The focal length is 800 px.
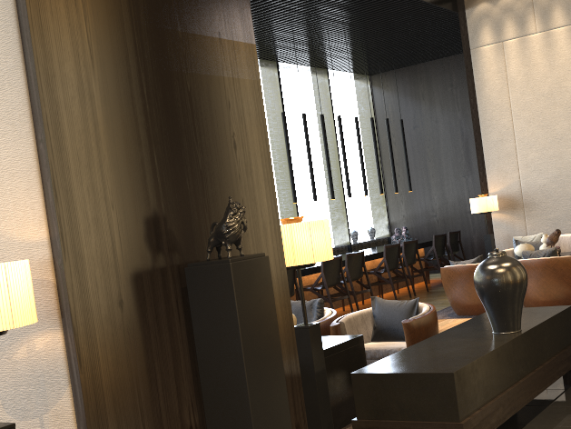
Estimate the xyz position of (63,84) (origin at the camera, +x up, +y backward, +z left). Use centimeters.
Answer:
(46, -288, 78)

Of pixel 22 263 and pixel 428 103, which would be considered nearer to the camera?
pixel 22 263

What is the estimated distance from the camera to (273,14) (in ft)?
33.6

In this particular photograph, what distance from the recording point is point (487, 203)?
424 inches

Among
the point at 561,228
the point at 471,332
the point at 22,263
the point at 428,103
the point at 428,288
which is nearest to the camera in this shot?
the point at 22,263

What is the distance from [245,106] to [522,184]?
7978 mm

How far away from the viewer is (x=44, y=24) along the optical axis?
2.85m

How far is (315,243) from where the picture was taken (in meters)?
3.95

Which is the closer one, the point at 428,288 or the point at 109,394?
the point at 109,394

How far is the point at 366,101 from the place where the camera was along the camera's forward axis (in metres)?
15.5

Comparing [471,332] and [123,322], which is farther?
[471,332]

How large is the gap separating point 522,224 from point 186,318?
336 inches

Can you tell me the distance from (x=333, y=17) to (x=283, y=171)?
310 centimetres

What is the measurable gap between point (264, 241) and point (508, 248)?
317 inches

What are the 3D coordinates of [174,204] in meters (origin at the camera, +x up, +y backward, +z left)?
(0.04, -3.26, 0.44)

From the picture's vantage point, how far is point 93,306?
2.87 m

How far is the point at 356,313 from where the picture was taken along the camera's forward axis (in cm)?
608

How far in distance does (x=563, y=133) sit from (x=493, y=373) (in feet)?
23.6

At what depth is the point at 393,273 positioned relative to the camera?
11791 mm

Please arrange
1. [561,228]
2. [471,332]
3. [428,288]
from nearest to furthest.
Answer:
[471,332], [561,228], [428,288]

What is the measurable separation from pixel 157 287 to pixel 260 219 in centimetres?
73

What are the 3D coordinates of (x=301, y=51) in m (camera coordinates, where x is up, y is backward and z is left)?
(2.54, -12.64, -0.26)

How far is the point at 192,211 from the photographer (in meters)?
3.34
